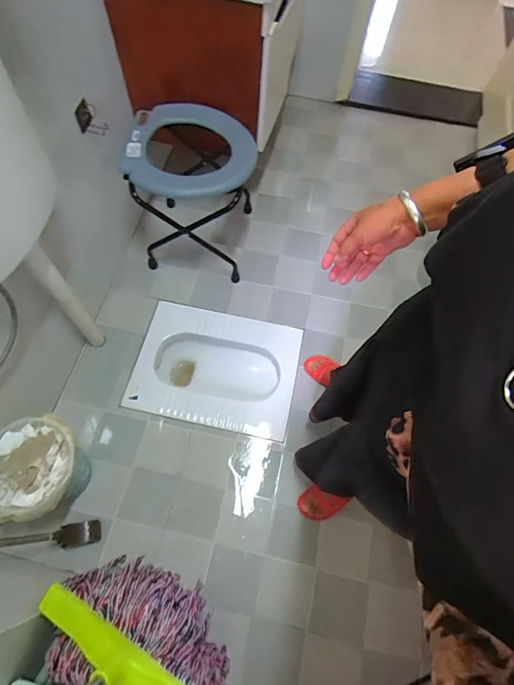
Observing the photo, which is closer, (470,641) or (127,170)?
(470,641)

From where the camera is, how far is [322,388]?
1.338 m

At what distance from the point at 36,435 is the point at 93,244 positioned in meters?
0.719

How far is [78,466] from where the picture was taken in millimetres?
1198

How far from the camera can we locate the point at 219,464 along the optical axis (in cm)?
124.4

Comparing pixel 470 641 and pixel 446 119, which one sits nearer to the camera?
pixel 470 641

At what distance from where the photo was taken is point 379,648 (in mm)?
1021

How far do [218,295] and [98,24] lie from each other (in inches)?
36.35

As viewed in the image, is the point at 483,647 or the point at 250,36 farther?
the point at 250,36

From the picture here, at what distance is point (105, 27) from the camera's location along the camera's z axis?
120.2 cm

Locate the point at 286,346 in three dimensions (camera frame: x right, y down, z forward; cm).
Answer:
(11.3, 1.6, 146.6)

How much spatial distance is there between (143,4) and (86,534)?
1562 millimetres

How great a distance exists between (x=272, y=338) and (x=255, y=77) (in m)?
0.906

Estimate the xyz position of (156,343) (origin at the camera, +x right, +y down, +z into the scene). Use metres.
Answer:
(-0.382, 0.005, 1.475)

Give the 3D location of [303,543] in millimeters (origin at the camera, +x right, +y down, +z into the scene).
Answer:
(138, 603, 1157)

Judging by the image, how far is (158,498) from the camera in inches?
46.72

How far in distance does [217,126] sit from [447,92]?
1.712 m

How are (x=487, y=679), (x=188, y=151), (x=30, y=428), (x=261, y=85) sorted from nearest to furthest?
(x=487, y=679), (x=30, y=428), (x=261, y=85), (x=188, y=151)

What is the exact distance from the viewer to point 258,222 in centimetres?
175.4

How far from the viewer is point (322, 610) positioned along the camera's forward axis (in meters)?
1.078

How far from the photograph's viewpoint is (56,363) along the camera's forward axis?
122.7 centimetres

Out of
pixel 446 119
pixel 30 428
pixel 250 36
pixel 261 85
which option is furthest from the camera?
pixel 446 119

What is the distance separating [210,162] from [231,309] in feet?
1.933
